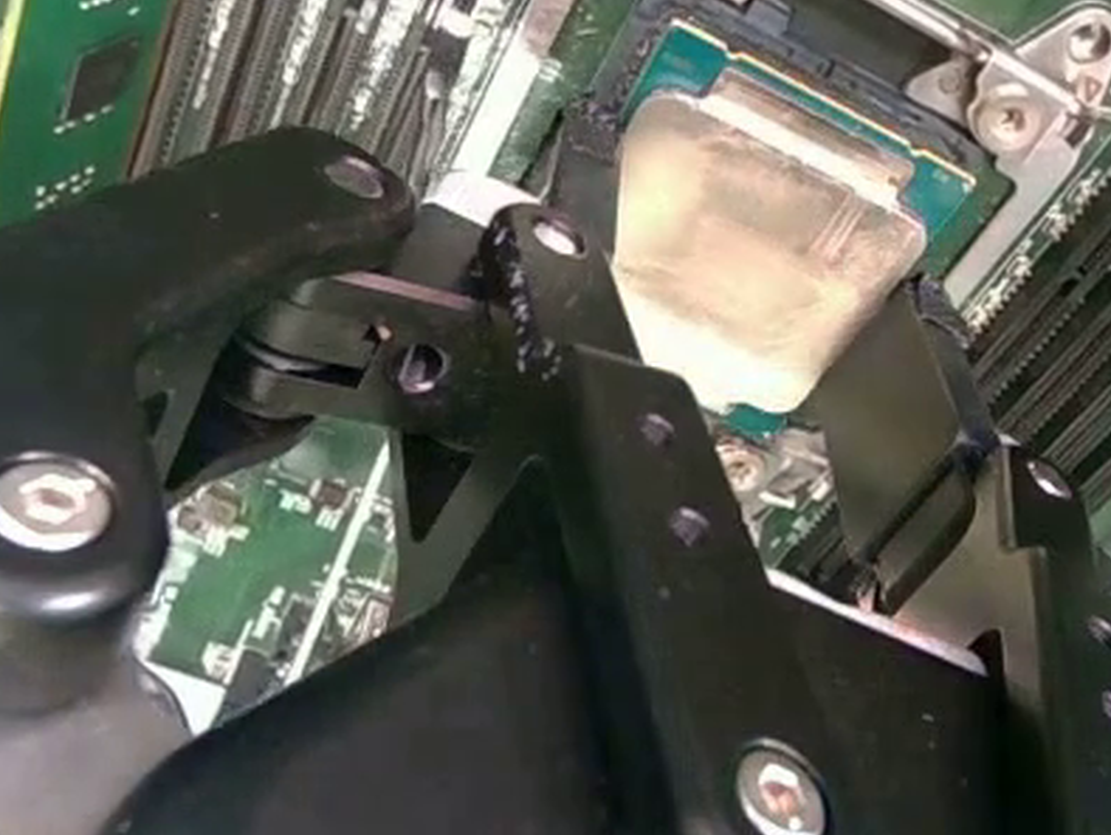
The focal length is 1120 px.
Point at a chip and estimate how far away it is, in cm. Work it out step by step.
Position in the image: (100, 80)
Edge pixels: (80, 118), (119, 40)
Size in the image = √((119 - 80)² + (118 - 40)²) = 87 px
Real size ≈ 1.1 cm
Depth = focal length × real size / size in the image = 1120 × 1.1 / 87 = 14.2 cm
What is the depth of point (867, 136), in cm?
14.2
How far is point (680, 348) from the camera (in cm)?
15.7
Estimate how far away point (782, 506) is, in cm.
19.0
